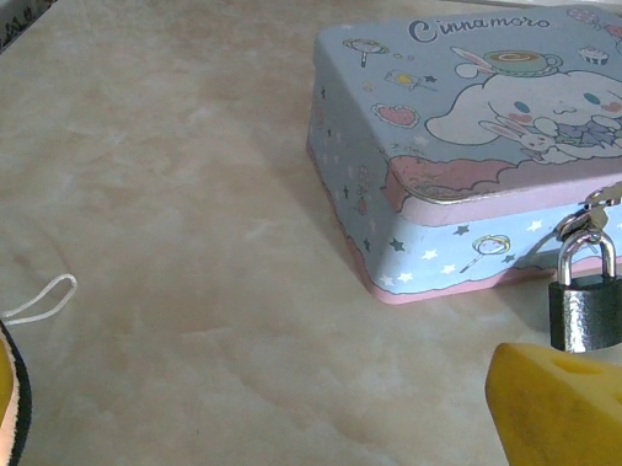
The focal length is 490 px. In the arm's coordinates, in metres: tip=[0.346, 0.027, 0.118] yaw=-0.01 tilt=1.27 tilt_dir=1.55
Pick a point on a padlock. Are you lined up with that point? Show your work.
Padlock: pixel (586, 309)
Going straight down, the gripper lands: below the image
Gap right in the image ≈ 0.144 m
Gap up in the image ≈ 0.066 m
Image right, in the arm's axes = (cos(yaw), sin(yaw)) = (cos(-0.01), sin(-0.01)) = (1.000, -0.010)
Image up, in the arm's axes = (-sin(yaw), cos(yaw)) = (0.010, 1.000)
Move = gap right × image right + gap up × image up = 0.144 × (1.000, -0.010) + 0.066 × (0.010, 1.000) = (0.145, 0.065) m
Target = tip + move = (0.346, 0.027) + (0.145, 0.065) = (0.491, 0.092) m
Length of the move = √(0.145² + 0.065²) = 0.159 m
Lined up (within 0.02 m)? 0.159 ≥ 0.02, so no
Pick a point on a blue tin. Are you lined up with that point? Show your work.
Blue tin: pixel (472, 172)
Going straight down, the gripper lands: below the image
Gap right in the image ≈ 0.085 m
Gap up in the image ≈ 0.091 m
Image right, in the arm's axes = (cos(yaw), sin(yaw)) = (cos(-0.01), sin(-0.01)) = (1.000, -0.010)
Image up, in the arm's axes = (-sin(yaw), cos(yaw)) = (0.010, 1.000)
Move = gap right × image right + gap up × image up = 0.085 × (1.000, -0.010) + 0.091 × (0.010, 1.000) = (0.086, 0.090) m
Target = tip + move = (0.346, 0.027) + (0.086, 0.090) = (0.432, 0.117) m
Length of the move = √(0.086² + 0.090²) = 0.124 m
Lined up (within 0.02 m)? 0.124 ≥ 0.02, so no
